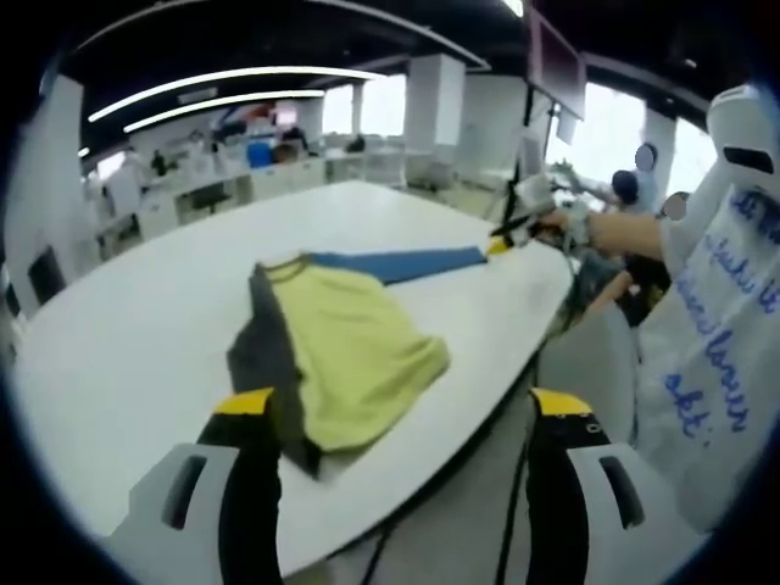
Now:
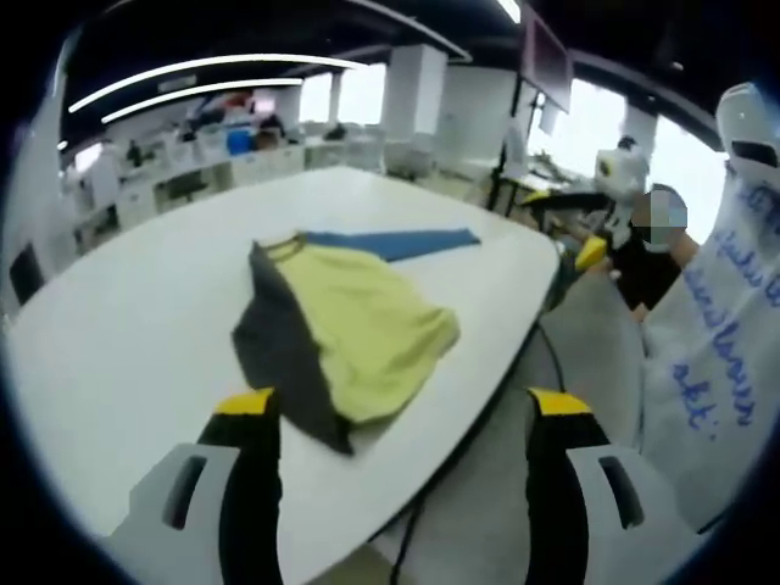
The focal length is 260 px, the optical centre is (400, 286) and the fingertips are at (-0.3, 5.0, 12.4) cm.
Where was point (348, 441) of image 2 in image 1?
[318, 466]
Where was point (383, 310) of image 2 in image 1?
[370, 337]
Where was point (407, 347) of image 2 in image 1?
[388, 379]
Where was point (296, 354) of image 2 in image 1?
[279, 378]
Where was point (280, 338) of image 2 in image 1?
[267, 361]
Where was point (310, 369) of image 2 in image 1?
[289, 395]
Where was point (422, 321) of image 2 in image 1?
[408, 351]
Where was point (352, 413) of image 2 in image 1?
[322, 442]
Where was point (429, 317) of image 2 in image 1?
[416, 347]
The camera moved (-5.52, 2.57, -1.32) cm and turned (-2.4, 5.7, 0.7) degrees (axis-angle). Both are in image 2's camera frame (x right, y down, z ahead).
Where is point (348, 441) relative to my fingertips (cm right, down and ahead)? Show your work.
In image 1: (318, 466)
Lens distortion: too large to triangulate
Estimated depth ≈ 23.1 cm
Right of the camera ≈ -5.4 cm
Down from the camera ≈ 16.1 cm
Offset = (right, down, depth) - fingertips = (-5.4, 16.1, 23.1) - (-0.3, 5.0, 12.4) = (-5.1, 11.1, 10.7) cm
Between the fingers? no
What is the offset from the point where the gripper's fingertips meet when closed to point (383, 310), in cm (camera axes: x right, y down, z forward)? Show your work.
In image 1: (370, 337)
Lens distortion: small
Without the rotation = (370, 337) rotated by (2.4, -5.7, -0.7) degrees = (344, 327)
Disparity in x = 344 - 383 = -39 px
Pixels from centre = 344 - 400 = -56 px
Depth = (focal length × move right - pixels from centre × move ahead) / disparity = (260 × (-5.52) - (-56) × (-1.32)) / (-39) = (-1435.2 - 73.92) / (-39) = -1509.12 / (-39) = 38.7 cm
Right of the camera = (x - centre x) × depth / focal length = (383 - 400) × 38.7 / 260 = -2.5 cm
Down from the camera = (y - centre y) × depth / focal length = (310 - 286) × 38.7 / 260 = 3.6 cm
Offset = (right, down, depth) - fingertips = (-2.5, 3.6, 38.7) - (-0.3, 5.0, 12.4) = (-2.2, -1.4, 26.3) cm
Between the fingers? no
